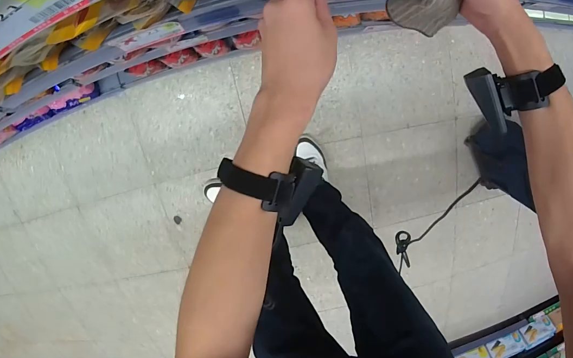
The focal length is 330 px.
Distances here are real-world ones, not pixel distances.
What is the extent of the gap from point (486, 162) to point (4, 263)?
2345 mm

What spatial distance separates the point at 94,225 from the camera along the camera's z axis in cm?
122.8

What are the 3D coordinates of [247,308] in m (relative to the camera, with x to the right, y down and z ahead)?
(-0.036, 0.118, 0.289)

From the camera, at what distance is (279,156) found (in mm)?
294

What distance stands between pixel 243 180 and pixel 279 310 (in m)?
0.434

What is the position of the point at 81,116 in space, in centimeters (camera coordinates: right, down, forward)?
(-76.2, -24.6, 106.2)

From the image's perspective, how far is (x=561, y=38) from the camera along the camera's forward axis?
3.180 ft

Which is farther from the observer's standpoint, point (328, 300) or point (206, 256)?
point (328, 300)

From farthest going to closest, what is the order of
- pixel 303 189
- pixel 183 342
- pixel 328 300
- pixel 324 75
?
pixel 328 300
pixel 303 189
pixel 324 75
pixel 183 342

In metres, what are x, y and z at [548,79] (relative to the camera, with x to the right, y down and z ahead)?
(0.243, -0.098, 0.229)

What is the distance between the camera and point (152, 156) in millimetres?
1139

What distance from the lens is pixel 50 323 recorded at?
4.642 ft

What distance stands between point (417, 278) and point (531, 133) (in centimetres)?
132.6

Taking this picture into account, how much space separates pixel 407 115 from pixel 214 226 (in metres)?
1.049

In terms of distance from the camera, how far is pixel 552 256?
0.840ft

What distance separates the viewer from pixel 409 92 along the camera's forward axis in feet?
3.703

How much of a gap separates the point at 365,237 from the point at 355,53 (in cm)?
64.4

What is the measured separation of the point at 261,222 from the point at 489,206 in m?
1.371

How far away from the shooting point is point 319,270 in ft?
4.428

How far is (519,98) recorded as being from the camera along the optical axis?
259mm

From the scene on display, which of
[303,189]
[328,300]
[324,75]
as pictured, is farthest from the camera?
[328,300]

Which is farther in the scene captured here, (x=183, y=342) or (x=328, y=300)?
(x=328, y=300)
